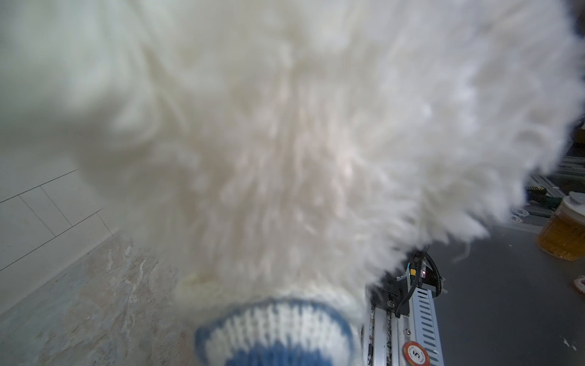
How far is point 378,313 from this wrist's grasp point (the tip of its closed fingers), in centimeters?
42.1

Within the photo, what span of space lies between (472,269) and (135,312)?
776 millimetres

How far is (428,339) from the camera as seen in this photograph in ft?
1.240

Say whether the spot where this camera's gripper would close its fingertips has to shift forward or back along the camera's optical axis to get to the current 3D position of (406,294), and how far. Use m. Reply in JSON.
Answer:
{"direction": "forward", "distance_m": 0.346}

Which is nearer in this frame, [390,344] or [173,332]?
[390,344]

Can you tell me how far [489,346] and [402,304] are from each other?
0.142 m

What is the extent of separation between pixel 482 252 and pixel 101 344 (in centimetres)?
88.4

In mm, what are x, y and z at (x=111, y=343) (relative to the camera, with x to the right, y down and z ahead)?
(-329, 268, 393)

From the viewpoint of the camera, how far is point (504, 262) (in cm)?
49.9

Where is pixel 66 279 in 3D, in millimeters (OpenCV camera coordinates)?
(-536, 195, 507)

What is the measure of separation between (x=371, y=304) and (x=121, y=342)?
0.504 m

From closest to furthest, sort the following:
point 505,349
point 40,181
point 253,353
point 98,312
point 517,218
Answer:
point 253,353, point 505,349, point 98,312, point 40,181, point 517,218

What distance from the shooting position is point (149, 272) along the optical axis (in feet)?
1.686

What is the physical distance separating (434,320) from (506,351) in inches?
4.30

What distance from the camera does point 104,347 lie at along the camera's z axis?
38.8cm

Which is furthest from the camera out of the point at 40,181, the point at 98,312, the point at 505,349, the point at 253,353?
the point at 40,181

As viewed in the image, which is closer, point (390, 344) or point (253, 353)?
point (253, 353)

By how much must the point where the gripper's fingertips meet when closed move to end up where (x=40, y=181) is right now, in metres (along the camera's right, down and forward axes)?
(-0.567, -0.083, 0.386)

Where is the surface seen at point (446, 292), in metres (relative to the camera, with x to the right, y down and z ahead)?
(0.359, 0.200, 0.446)

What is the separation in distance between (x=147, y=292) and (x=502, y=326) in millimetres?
742

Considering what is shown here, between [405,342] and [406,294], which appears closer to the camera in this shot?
[405,342]

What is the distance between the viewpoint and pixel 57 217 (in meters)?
0.519

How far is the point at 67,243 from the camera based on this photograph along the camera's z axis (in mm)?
544

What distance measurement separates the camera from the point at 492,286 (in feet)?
1.485

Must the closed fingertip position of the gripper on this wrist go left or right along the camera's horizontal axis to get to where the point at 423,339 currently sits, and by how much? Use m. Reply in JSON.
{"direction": "right", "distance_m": 0.264}

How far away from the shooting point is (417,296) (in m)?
0.441

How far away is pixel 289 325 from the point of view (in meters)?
0.064
